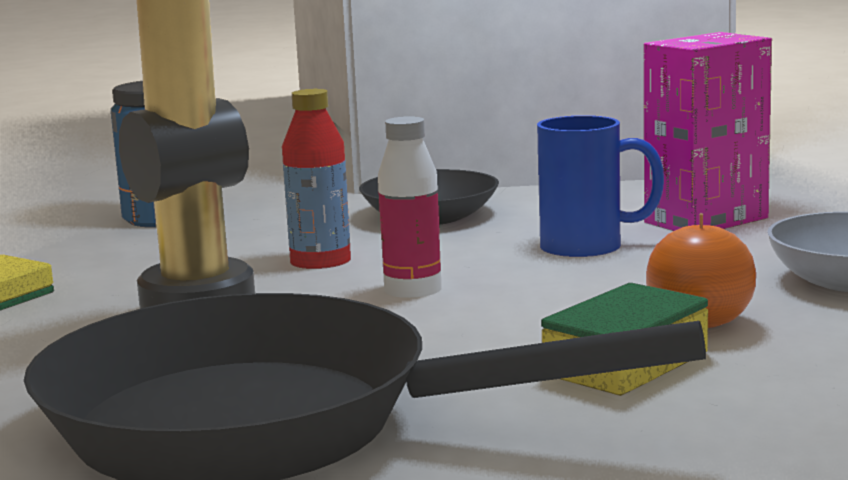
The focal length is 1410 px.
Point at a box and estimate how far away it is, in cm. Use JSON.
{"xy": [709, 128], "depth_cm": 121.3}
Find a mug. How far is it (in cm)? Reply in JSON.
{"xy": [587, 184], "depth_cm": 116.8}
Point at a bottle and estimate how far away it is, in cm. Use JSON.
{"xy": [409, 212], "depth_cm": 107.9}
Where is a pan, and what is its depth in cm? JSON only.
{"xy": [279, 378], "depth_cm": 92.9}
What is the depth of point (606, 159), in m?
1.169
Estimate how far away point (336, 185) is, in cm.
117.5
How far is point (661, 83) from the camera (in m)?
1.227
